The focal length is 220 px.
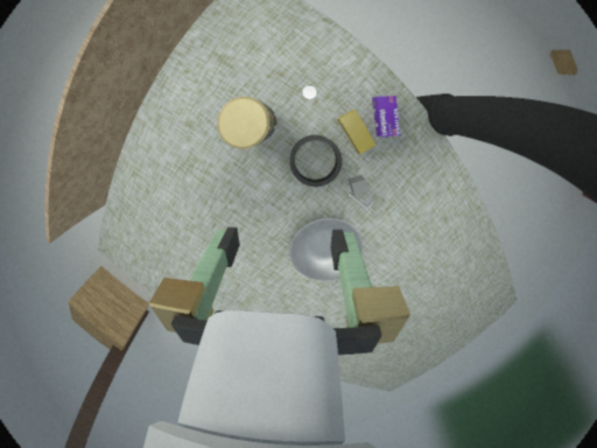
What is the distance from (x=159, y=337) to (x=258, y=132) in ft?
8.051

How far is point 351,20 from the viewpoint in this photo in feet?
2.402

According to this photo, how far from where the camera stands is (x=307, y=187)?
0.423 meters

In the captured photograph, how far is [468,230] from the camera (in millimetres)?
469

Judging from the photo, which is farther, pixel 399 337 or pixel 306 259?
pixel 399 337

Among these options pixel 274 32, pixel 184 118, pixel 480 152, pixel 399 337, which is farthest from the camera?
pixel 480 152

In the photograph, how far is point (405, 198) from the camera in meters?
0.433

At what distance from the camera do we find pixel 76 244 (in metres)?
1.296

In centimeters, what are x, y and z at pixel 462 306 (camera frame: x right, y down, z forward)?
(58.8, 29.5, 60.6)

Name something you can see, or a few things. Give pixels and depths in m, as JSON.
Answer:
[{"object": "bowl", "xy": [316, 249], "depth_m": 0.480}, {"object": "block", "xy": [357, 131], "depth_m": 0.353}, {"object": "can", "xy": [246, 123], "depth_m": 0.269}, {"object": "box", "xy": [386, 116], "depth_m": 0.335}, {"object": "coin", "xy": [309, 92], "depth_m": 0.343}, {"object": "hex key", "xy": [359, 202], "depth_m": 0.430}]

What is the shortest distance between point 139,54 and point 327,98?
0.477m

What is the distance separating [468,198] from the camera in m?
0.430

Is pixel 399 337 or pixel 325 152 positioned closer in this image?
pixel 325 152

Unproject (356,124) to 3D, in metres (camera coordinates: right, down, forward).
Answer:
(0.100, -0.172, 0.347)

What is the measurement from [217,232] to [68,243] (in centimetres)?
245.2

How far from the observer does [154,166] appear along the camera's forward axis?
1.298 ft

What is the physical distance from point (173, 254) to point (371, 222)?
48.1 centimetres

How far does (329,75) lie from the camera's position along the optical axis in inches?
12.96
